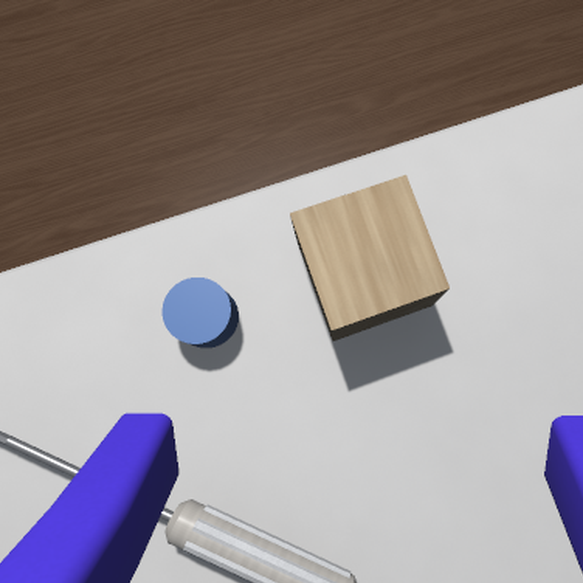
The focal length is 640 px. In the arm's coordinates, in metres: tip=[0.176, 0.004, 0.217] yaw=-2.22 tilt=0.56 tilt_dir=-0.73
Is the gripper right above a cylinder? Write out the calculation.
Cylinder: pixel (200, 312)
Going straight down, the gripper lands at: (348, 420)
Gap right in the image ≈ -0.060 m
Gap up in the image ≈ 0.043 m
Image right, in the arm's axes = (cos(yaw), sin(yaw)) = (cos(-2.22), sin(-2.22)) = (-0.605, -0.797)
Image up, in the arm's axes = (-sin(yaw), cos(yaw)) = (0.797, -0.605)
Move = gap right · image right + gap up · image up = -0.060 · (-0.605, -0.797) + 0.043 · (0.797, -0.605) = (0.071, 0.022) m
Target = tip + move = (0.176, 0.004) + (0.071, 0.022) = (0.247, 0.026) m
Length of the move = √(0.071² + 0.022²) = 0.074 m
Lined up (within 0.02 m)? 0.074 ≥ 0.02, so no
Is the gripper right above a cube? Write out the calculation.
Cube: pixel (369, 256)
Going straight down, the gripper lands at: (348, 420)
Gap right in the image ≈ 0.006 m
Gap up in the image ≈ 0.063 m
Image right, in the arm's axes = (cos(yaw), sin(yaw)) = (cos(-2.22), sin(-2.22)) = (-0.605, -0.797)
Image up, in the arm's axes = (-sin(yaw), cos(yaw)) = (0.797, -0.605)
Move = gap right · image right + gap up · image up = 0.006 · (-0.605, -0.797) + 0.063 · (0.797, -0.605) = (0.047, -0.043) m
Target = tip + move = (0.176, 0.004) + (0.047, -0.043) = (0.223, -0.039) m
Length of the move = √(0.047² + (-0.043)²) = 0.064 m
Lined up (within 0.02 m)? 0.064 ≥ 0.02, so no
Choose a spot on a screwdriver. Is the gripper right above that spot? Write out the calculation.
Screwdriver: pixel (230, 541)
Going straight down, the gripper lands at: (348, 420)
Gap right in the image ≈ -0.046 m
Gap up in the image ≈ -0.046 m
Image right, in the arm's axes = (cos(yaw), sin(yaw)) = (cos(-2.22), sin(-2.22)) = (-0.605, -0.797)
Image up, in the arm's axes = (-sin(yaw), cos(yaw)) = (0.797, -0.605)
Move = gap right · image right + gap up · image up = -0.046 · (-0.605, -0.797) + (-0.046) · (0.797, -0.605) = (-0.009, 0.064) m
Target = tip + move = (0.176, 0.004) + (-0.009, 0.064) = (0.167, 0.068) m
Length of the move = √((-0.009)² + 0.064²) = 0.065 m
Lined up (within 0.02 m)? 0.065 ≥ 0.02, so no
